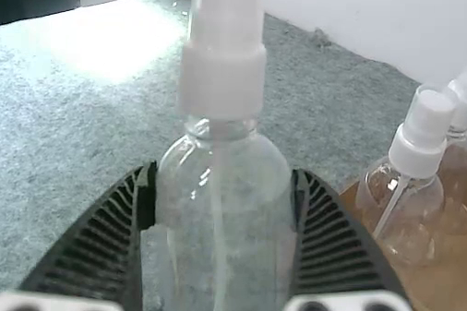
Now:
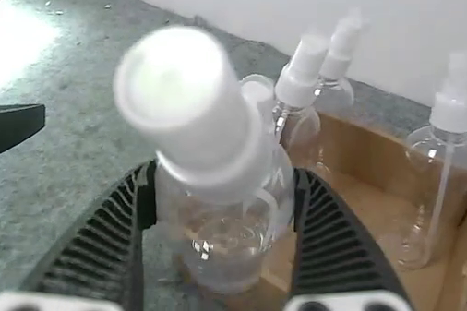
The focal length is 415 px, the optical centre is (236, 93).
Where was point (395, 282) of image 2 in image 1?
on the gripper
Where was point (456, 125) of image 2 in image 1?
out of view
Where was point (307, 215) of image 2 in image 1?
on the gripper
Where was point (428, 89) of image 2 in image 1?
out of view
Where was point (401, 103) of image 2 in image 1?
out of view
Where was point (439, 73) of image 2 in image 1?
out of view
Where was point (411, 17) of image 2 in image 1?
out of view
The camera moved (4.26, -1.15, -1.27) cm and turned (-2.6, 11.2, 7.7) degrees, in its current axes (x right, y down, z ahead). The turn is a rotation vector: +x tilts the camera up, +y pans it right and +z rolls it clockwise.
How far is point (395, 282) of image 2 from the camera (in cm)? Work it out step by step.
Same point in image 1: it moves with the camera, so can't triangulate
Estimated depth ≈ 8.2 cm
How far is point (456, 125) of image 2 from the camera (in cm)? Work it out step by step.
Same point in image 1: out of view, so can't triangulate
Estimated depth ≈ 27.0 cm
